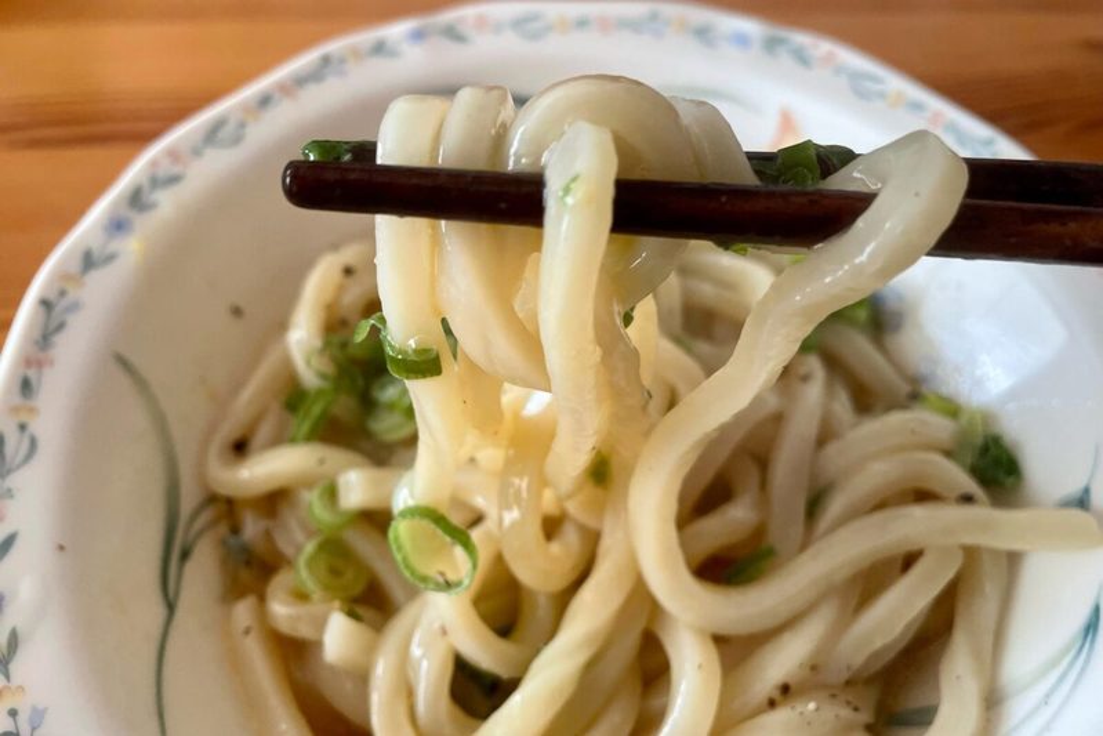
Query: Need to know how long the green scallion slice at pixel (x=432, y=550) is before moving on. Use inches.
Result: about 0.5 in
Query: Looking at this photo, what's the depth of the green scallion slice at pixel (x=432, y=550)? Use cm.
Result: about 20.8 cm
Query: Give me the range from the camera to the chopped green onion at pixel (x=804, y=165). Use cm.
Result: about 18.0 cm
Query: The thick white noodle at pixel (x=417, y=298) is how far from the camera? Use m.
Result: about 0.178 m
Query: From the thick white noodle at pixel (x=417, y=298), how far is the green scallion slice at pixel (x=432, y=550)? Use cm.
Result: about 4.4 cm
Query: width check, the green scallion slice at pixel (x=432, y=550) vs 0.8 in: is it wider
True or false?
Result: false
